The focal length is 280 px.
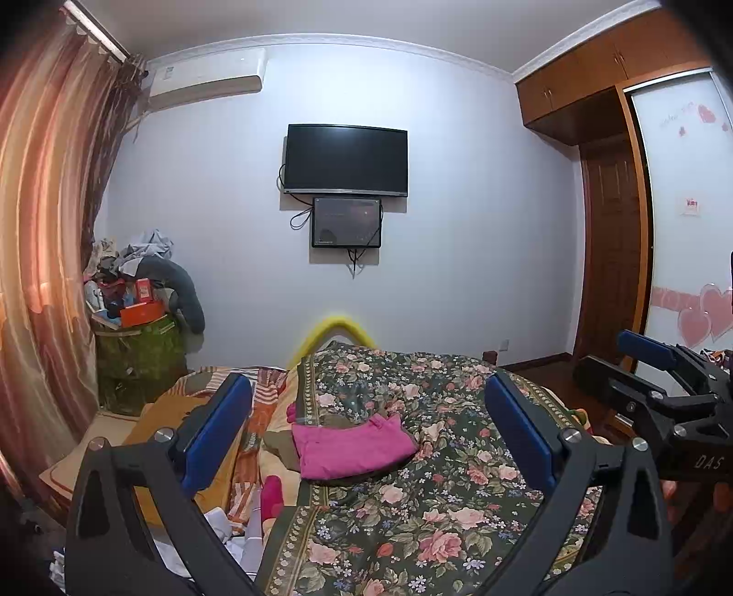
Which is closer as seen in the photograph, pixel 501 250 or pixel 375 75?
pixel 375 75

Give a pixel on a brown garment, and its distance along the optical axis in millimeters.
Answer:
(280, 447), 549 millimeters

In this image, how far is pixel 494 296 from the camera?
1.941 m

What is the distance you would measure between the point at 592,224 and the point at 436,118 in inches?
65.03

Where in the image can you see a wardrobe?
(642,220)

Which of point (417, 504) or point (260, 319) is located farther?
point (260, 319)

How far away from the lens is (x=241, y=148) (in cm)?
145.3

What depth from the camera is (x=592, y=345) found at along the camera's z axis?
1925mm

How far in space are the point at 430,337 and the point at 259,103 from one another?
6.426 ft

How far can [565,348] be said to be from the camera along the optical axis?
2.240 m

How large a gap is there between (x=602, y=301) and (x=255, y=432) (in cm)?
262.4

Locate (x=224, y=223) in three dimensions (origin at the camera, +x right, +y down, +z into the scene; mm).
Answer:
(-867, -441, 1511)

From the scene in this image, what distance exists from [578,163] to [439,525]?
2.891 m

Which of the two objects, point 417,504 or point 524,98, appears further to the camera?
point 524,98

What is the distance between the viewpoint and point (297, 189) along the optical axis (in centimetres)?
149.5

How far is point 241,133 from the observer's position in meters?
1.434

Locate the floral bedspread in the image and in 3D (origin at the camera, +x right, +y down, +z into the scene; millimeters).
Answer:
[412, 518], at (71, 351, 338)

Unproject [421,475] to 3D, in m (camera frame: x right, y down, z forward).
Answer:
(0.096, 0.325, 0.431)

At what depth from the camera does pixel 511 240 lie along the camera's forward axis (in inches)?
74.58

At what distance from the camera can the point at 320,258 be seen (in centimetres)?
166.0
